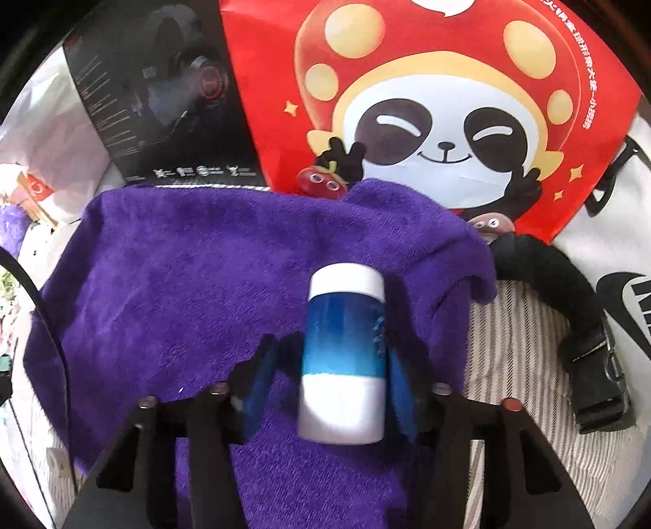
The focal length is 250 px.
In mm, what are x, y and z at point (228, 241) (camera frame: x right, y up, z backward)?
(-68, 23, -155)

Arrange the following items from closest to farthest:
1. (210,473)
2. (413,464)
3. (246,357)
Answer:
(210,473) < (413,464) < (246,357)

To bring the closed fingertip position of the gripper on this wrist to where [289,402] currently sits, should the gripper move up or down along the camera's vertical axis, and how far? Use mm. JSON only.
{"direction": "down", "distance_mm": 26}

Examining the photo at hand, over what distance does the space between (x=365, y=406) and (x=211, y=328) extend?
0.314 feet

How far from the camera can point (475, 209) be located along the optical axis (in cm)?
13.2

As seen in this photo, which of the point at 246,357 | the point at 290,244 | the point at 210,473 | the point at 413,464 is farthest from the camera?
the point at 290,244

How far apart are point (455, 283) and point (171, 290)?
170mm

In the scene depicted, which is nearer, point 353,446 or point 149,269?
point 353,446

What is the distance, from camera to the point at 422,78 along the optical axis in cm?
7.9

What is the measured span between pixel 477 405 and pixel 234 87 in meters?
0.206

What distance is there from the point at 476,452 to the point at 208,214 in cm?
22.0

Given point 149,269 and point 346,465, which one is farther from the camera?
point 149,269

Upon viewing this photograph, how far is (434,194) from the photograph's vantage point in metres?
0.129

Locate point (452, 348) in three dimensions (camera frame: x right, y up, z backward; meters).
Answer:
(0.052, -0.031, -0.094)

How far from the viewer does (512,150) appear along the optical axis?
0.302 ft

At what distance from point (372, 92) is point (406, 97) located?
0.63 inches

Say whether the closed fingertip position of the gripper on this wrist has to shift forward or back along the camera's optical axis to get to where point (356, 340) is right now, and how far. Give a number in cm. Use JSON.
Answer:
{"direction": "back", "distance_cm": 3.5}

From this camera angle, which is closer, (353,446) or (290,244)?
(353,446)

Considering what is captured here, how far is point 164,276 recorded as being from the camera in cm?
15.1

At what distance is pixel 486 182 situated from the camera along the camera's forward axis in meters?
0.115

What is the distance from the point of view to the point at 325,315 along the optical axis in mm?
102

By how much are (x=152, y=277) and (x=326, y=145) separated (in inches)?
5.94

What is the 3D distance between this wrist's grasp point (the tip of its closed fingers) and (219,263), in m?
0.089

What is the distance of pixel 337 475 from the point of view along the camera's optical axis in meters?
0.093

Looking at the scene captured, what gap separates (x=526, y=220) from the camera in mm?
128

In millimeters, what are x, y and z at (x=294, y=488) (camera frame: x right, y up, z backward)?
(-18, -104, -90)

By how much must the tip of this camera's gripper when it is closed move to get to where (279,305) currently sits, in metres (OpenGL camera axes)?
(-0.030, 0.020, -0.007)
